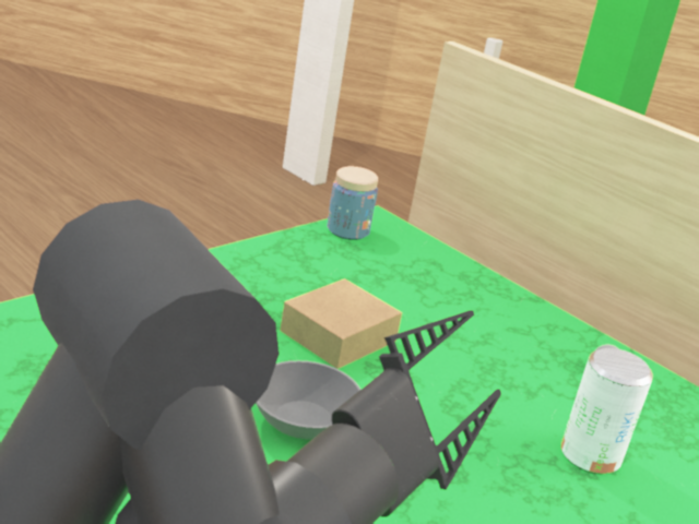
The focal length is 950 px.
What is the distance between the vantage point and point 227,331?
1.740 ft

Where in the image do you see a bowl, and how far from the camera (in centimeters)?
(305, 397), 104.3 centimeters

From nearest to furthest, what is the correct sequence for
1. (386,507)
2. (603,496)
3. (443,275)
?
(386,507) → (603,496) → (443,275)

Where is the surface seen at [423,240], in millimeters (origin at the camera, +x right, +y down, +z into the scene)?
(113, -33, 1461)

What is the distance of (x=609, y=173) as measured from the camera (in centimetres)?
134.5

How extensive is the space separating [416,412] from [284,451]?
314 millimetres

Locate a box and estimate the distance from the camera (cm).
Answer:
(340, 322), 112.5 cm

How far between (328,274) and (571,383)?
0.362m

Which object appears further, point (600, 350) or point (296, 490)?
point (600, 350)

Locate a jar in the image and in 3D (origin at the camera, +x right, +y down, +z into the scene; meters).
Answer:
[353,203], at (0.006, -0.085, 1.389)

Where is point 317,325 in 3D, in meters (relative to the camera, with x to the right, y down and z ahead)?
(-0.038, 0.075, 1.119)

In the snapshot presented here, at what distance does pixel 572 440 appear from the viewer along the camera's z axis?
39.87 inches

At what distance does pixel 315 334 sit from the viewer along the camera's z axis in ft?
3.692

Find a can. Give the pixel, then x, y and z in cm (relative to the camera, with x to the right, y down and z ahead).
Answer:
(605,411), at (26.2, 15.2, 97.5)

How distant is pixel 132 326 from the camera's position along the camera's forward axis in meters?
0.496

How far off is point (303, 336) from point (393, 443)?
0.483 metres

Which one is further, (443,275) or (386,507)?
(443,275)

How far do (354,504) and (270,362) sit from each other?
11.6 cm

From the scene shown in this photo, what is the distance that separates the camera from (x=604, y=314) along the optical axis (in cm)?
140.3

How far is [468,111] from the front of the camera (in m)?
1.504

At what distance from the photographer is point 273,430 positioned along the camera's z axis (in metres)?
0.995
